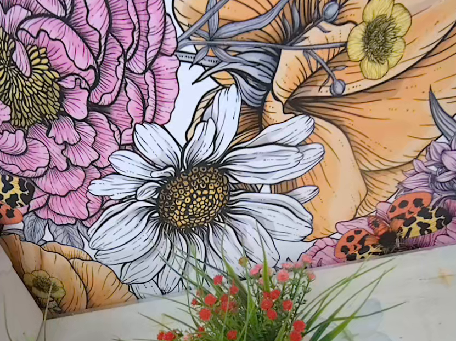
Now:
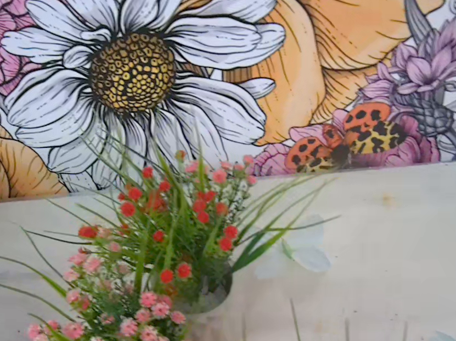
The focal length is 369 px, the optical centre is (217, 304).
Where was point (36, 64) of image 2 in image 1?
[114, 200]
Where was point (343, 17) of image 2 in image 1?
[375, 129]
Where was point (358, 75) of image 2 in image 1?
[395, 172]
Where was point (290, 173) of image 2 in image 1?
[340, 262]
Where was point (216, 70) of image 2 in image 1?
[265, 185]
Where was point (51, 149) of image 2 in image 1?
[124, 265]
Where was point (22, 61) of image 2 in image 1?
[103, 199]
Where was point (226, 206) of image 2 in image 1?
[290, 301]
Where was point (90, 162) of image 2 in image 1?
[156, 272]
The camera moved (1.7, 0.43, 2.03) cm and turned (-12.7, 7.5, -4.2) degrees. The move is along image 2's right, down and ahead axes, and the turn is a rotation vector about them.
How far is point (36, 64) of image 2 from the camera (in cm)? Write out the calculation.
Match in image 1: (114, 200)
Lens distortion: small, but non-square pixels can throw off triangulation
Depth ~ 40.0 cm
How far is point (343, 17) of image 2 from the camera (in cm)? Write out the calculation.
Match in image 1: (375, 129)
Lens distortion: small, but non-square pixels can throw off triangulation
Depth ~ 36.7 cm
